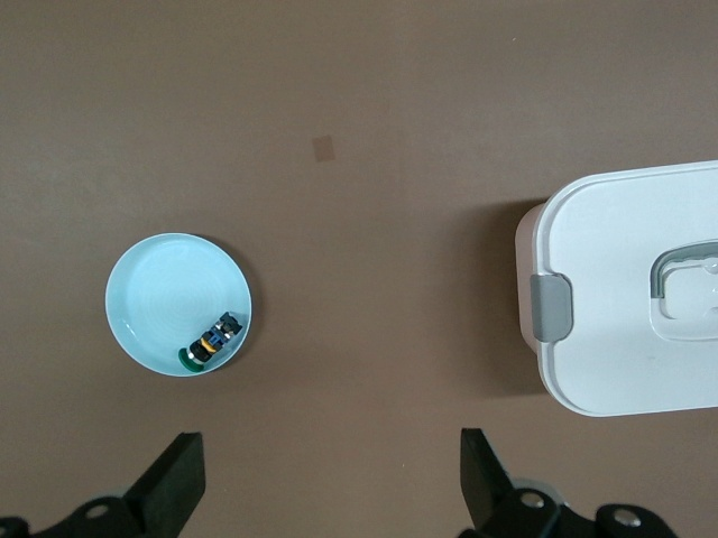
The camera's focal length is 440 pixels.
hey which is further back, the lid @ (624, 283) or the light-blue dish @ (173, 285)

light-blue dish

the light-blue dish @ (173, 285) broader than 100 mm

Yes

